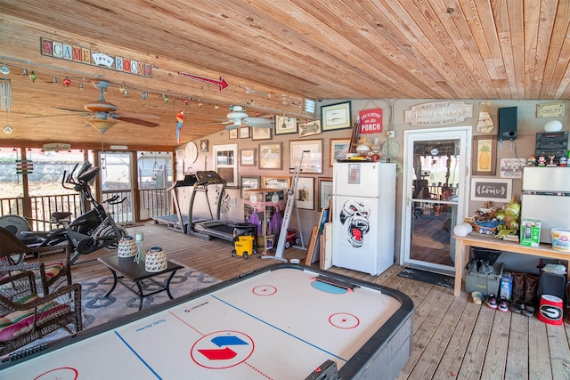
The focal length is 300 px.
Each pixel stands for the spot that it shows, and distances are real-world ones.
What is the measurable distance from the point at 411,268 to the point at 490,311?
1.38m

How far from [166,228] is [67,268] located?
4.60m

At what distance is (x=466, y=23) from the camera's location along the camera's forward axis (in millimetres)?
1596

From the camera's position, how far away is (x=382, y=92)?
160 inches

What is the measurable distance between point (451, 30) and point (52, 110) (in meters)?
5.63

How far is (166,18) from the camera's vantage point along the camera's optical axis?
204cm

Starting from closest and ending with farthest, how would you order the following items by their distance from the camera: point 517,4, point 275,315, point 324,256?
point 517,4, point 275,315, point 324,256

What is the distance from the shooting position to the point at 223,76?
375 centimetres

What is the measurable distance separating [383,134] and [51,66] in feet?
13.8

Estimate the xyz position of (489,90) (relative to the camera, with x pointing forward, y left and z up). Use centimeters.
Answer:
(328, -220, 107)

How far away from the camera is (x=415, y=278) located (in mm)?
4266

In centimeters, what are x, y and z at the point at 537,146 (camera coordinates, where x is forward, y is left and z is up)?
(340, -282, 49)

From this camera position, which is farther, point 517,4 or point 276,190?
point 276,190

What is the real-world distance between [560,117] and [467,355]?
2.93 m

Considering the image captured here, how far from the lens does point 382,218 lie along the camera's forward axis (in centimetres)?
431

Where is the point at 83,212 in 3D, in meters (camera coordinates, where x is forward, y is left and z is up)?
(5.75, 3.81, -0.42)

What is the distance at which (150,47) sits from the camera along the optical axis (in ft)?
9.23

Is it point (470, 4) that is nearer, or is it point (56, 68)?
point (470, 4)

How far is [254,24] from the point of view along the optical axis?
79.3 inches

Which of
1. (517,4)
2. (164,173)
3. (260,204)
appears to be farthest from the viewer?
(164,173)

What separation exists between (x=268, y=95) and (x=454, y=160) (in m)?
2.80

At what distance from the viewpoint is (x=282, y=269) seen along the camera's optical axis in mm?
2498

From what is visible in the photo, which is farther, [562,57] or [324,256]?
[324,256]
